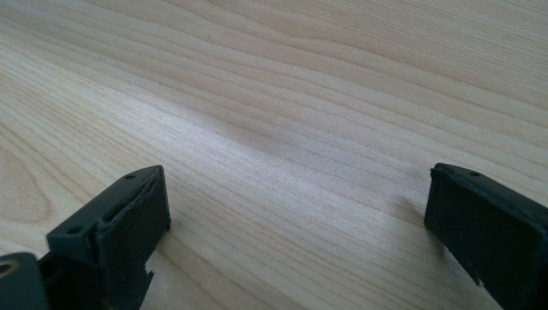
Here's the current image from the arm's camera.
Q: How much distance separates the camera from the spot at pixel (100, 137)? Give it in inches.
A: 4.6 inches
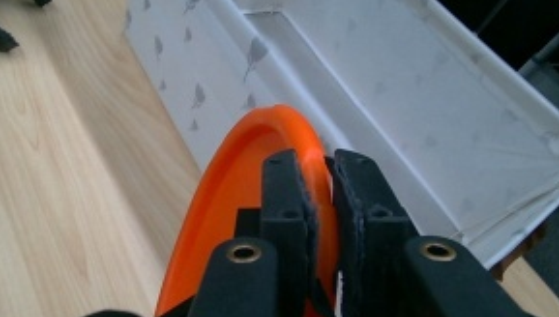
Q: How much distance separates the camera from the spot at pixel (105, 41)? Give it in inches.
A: 20.8 inches
